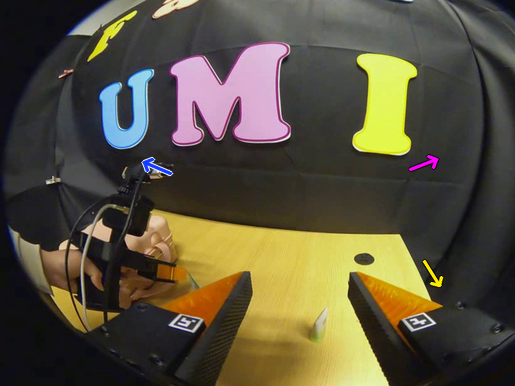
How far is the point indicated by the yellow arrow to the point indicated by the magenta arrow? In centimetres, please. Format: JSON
{"result_cm": 54.2}
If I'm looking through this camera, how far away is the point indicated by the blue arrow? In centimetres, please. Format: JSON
{"result_cm": 64.9}
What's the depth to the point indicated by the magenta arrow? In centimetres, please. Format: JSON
{"result_cm": 37.3}
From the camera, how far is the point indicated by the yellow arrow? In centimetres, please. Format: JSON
{"result_cm": 42.8}
